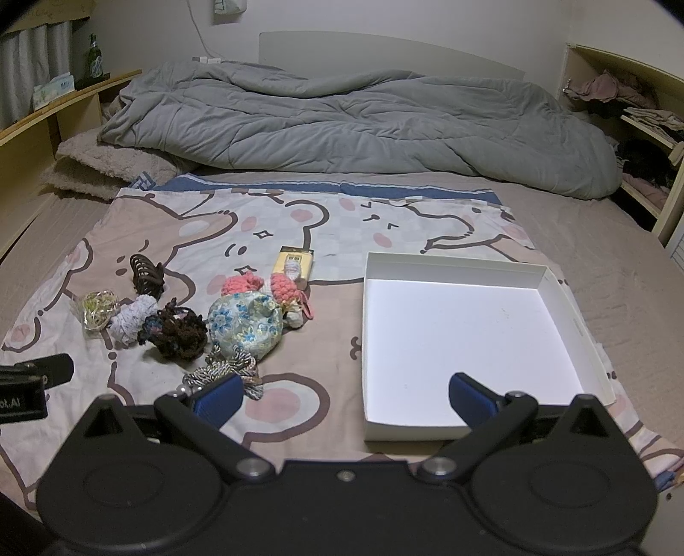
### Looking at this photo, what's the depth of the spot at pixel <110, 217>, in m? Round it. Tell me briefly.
Looking through the camera, the spot at pixel <110, 217> is about 0.55 m away.

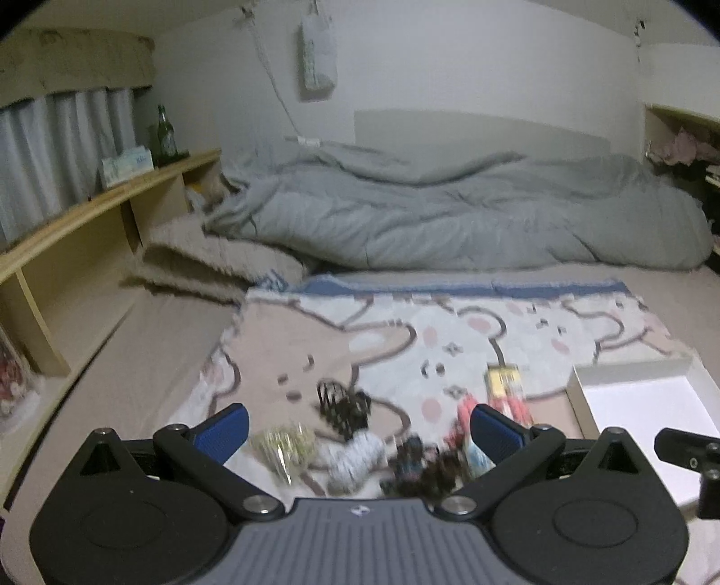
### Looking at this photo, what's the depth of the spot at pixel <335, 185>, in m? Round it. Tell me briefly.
Looking through the camera, the spot at pixel <335, 185> is about 0.92 m away.

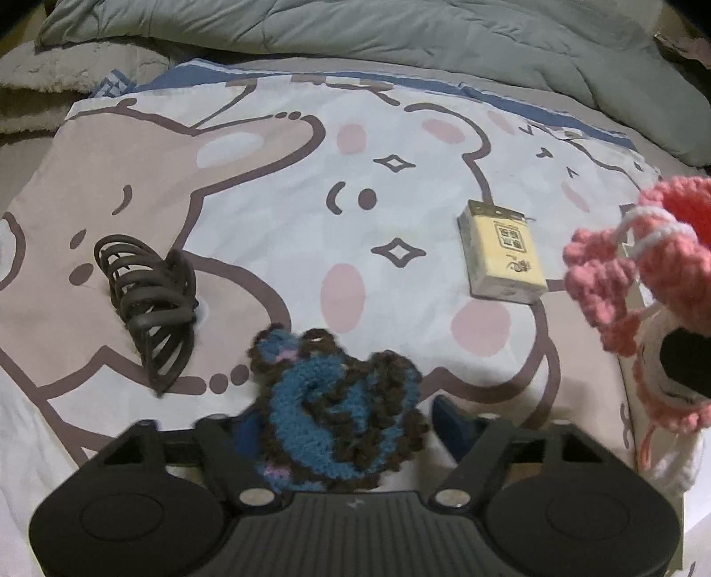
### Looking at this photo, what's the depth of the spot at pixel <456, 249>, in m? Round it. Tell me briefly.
Looking through the camera, the spot at pixel <456, 249> is about 0.23 m away.

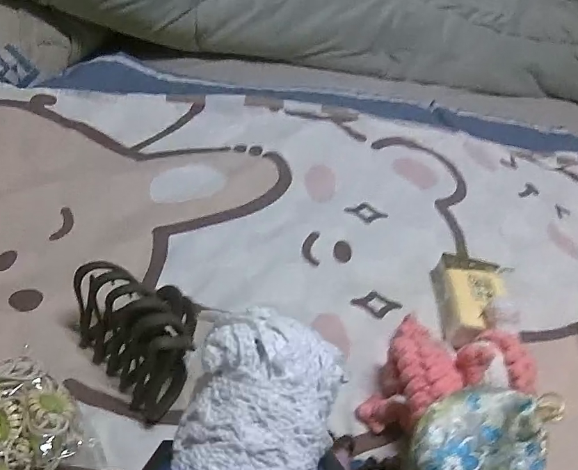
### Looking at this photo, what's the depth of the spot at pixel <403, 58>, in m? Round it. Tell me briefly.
Looking through the camera, the spot at pixel <403, 58> is about 0.71 m away.

